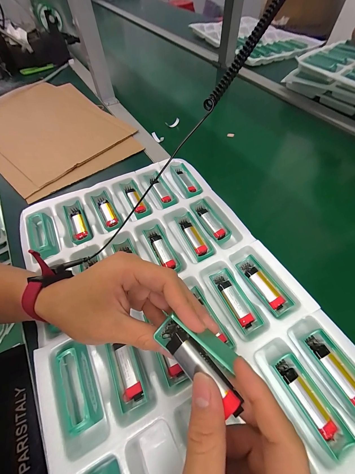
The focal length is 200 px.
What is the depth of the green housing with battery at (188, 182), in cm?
36.9
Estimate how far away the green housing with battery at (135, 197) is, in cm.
35.1
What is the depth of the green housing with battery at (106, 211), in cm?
34.0
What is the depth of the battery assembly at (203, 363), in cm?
13.7
